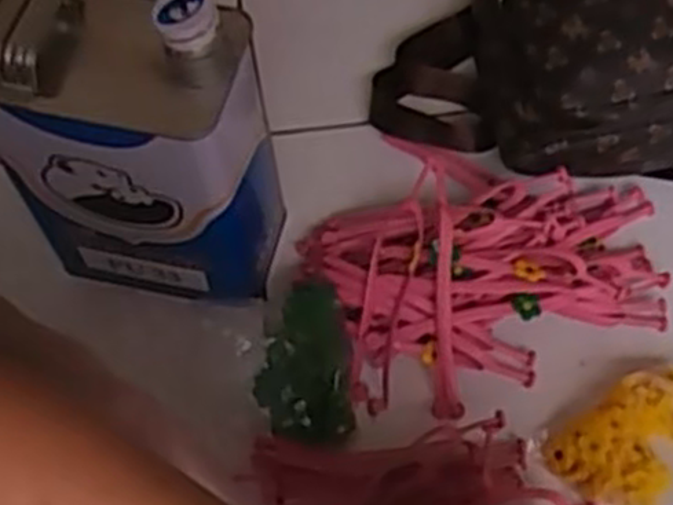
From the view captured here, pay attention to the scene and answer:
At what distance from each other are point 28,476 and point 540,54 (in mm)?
567

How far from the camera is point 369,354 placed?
75.1 centimetres

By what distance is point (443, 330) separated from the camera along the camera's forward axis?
740mm

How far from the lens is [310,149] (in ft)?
2.78

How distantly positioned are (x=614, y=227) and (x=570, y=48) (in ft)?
0.51

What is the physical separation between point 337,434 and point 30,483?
1.479 ft

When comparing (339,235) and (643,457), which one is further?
(339,235)

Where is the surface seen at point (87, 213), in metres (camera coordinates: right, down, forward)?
(-0.172, -0.027, 0.709)

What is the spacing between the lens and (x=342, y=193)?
0.82 metres

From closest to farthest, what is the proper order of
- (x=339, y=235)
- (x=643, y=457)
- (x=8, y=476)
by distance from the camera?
(x=8, y=476) < (x=643, y=457) < (x=339, y=235)

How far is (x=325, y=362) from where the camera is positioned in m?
0.71

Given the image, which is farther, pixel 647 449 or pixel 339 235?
pixel 339 235

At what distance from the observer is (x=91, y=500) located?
0.28 meters

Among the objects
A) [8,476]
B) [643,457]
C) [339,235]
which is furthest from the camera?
[339,235]

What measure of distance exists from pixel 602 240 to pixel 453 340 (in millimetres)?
151

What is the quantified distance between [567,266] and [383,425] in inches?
7.12

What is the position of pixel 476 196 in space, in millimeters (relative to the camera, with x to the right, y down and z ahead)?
(109, -44, 767)

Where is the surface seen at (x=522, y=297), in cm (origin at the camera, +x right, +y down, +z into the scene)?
(13.9, 3.4, 73.7)

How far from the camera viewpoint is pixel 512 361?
747 mm

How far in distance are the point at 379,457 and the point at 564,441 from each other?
0.13 meters

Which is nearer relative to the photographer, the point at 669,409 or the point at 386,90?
the point at 669,409

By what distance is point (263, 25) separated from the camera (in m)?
1.12

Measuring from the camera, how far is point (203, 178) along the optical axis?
62.4cm
